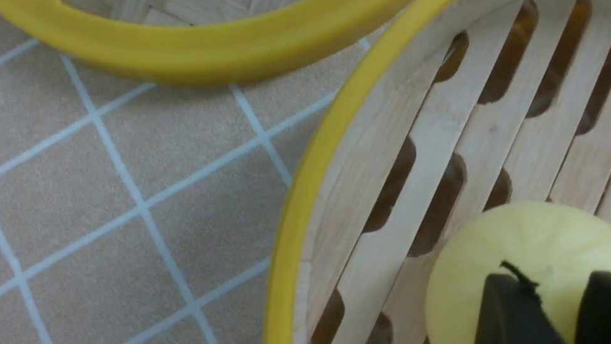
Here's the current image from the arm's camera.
the spot at [491, 80] z-depth (cm):
17
3D distance between the spot at [58, 102] and the spot at [491, 80] (cm):
15
more distant: the spot at [560, 212] or the spot at [60, 27]:
spot at [60, 27]
